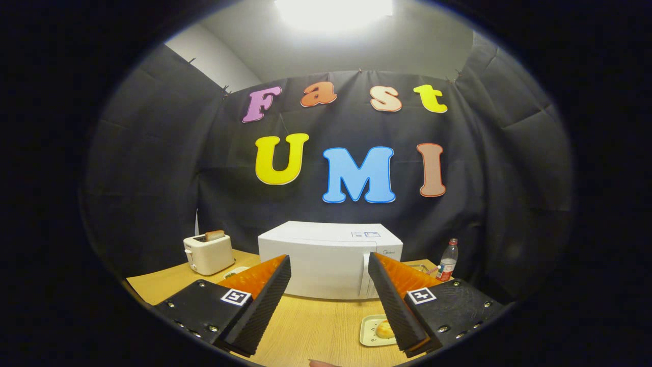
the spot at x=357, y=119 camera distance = 0.80 metres
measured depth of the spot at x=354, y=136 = 0.79 metres
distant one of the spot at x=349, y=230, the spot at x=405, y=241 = the spot at x=405, y=241
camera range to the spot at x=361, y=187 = 0.75 metres
